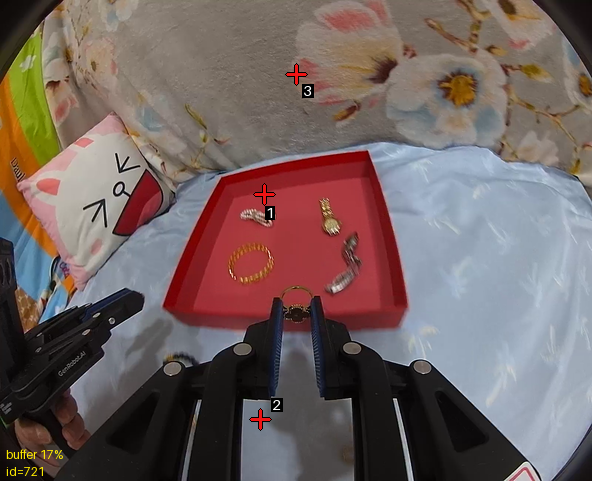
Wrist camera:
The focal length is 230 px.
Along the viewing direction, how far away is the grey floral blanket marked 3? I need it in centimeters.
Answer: 28.6 centimetres
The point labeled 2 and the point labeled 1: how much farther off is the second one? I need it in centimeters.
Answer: 21.5 centimetres
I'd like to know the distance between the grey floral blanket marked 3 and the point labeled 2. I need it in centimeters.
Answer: 44.5 centimetres
